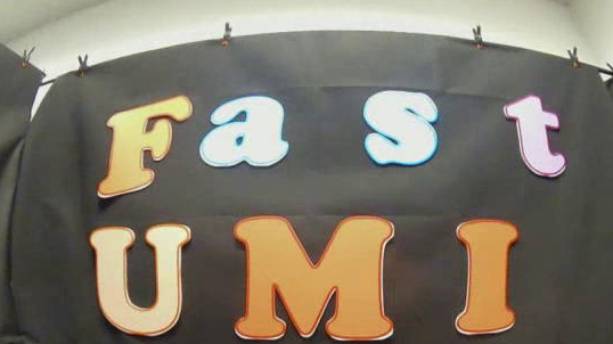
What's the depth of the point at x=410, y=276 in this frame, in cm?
Somewhere near 79.0cm.

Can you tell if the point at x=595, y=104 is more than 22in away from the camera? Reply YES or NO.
YES

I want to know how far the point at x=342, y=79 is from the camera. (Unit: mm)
1039mm from the camera.

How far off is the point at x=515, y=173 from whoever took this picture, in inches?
It's 34.9in away.

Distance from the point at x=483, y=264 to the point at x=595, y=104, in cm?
Approximately 85.0cm.

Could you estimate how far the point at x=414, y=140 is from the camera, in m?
Maybe 0.941m.

